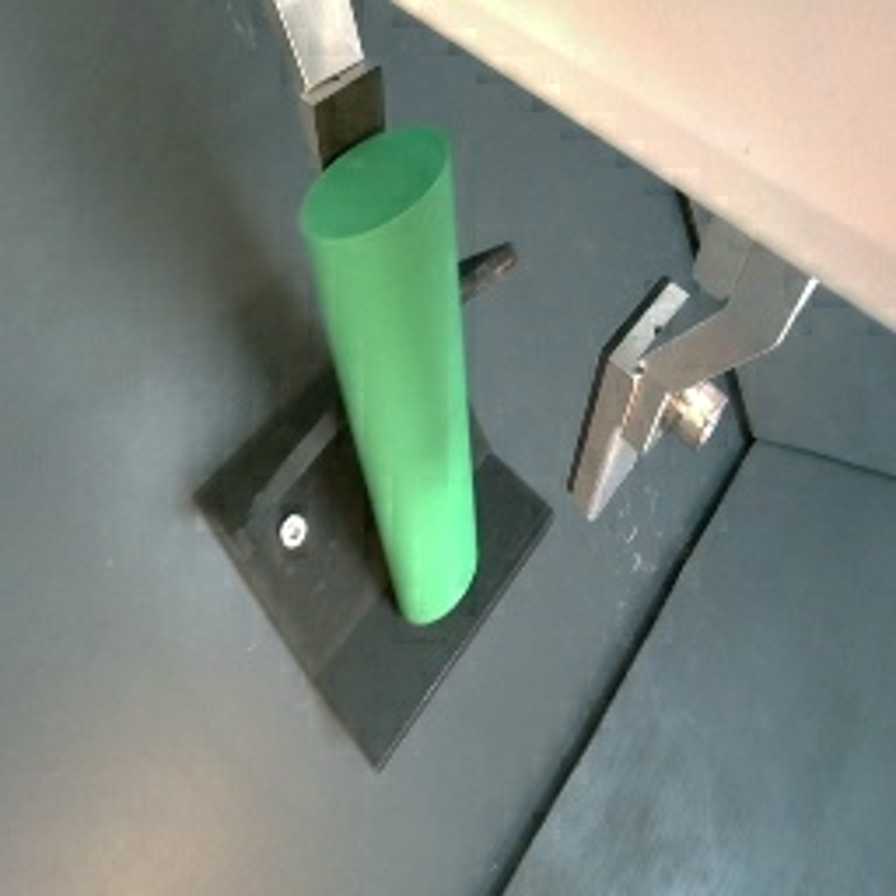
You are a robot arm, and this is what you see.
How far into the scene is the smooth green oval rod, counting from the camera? From the lens, the smooth green oval rod is about 4.9 in away.
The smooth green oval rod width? The width across the smooth green oval rod works out to 1.5 in.
